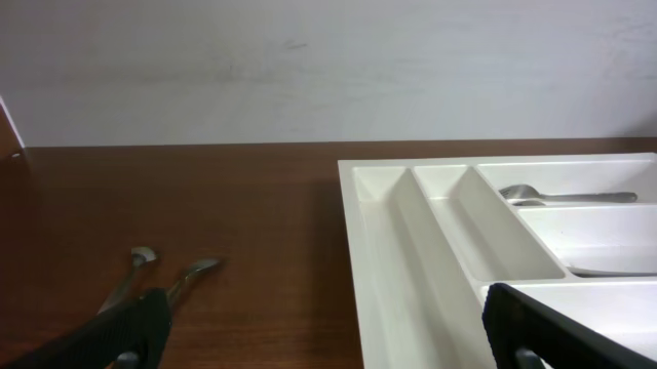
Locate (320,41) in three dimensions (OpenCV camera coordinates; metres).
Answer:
(-0.014, -0.235, 0.542)

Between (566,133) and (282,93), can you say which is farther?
(566,133)

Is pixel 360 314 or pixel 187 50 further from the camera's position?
pixel 187 50

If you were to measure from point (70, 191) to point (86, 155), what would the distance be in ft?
0.426

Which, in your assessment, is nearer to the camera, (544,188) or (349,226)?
(349,226)

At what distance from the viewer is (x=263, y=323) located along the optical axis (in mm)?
286

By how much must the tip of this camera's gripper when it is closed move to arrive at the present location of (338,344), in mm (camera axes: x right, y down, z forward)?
(8, 95, 173)

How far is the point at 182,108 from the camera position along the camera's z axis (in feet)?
1.913

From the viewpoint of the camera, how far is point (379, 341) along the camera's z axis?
0.219 meters

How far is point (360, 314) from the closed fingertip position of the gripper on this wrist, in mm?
153

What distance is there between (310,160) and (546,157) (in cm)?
34.2

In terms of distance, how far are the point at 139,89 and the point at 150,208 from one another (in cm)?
25.1

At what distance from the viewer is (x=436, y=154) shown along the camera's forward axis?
57.3cm

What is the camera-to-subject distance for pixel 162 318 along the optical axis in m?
0.092

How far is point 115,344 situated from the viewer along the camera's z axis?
0.072 metres

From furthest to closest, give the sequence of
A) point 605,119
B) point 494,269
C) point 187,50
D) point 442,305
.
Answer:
point 605,119, point 187,50, point 494,269, point 442,305

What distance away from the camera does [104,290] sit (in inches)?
12.50

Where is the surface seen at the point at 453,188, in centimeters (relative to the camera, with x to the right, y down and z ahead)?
(16.5, 0.4, 44.5)

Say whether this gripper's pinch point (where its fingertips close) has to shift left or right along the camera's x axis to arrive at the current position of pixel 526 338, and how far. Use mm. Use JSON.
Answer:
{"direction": "right", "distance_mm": 47}

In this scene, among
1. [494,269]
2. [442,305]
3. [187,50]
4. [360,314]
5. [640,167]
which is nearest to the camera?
[360,314]

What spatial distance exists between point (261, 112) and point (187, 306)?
37.7 cm

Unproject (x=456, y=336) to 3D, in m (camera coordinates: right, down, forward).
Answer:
(0.102, 0.122, 0.268)

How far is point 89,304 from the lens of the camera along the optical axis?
30.3cm

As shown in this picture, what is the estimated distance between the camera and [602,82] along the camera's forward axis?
1.909 ft

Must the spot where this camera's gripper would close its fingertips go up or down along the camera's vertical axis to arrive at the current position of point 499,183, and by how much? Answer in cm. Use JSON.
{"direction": "up", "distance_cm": 3.6}

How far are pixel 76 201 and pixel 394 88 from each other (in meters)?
0.514

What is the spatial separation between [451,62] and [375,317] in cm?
47.7
